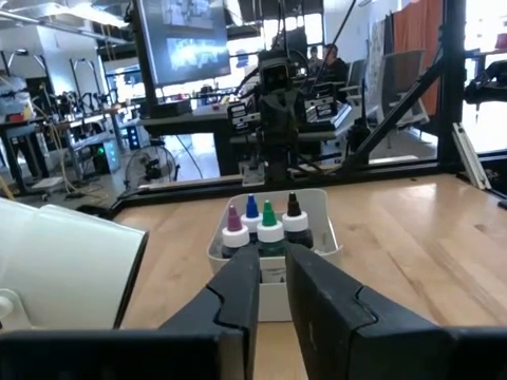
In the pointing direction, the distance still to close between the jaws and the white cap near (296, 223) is 9 in.
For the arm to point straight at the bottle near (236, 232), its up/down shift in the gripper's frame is 4 in down.
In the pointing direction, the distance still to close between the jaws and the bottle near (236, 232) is 9 in.
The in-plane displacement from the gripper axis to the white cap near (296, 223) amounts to 2 in to the right and 4 in down.
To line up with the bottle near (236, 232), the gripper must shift left.
